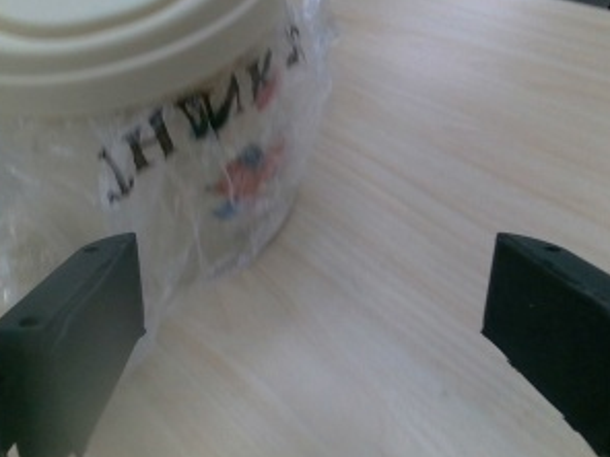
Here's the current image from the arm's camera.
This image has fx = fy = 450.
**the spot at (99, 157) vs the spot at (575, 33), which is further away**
The spot at (575, 33).

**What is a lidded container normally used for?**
Holding food or drink.

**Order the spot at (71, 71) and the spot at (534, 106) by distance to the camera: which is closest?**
The spot at (71, 71).

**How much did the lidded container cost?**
Can't tell from the photo.

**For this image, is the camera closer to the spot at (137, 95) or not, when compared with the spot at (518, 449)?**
Yes.

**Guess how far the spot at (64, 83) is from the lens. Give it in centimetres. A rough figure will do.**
~13 cm.

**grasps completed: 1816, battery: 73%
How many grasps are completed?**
1816 grasps

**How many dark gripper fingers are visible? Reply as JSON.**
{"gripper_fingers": 2}

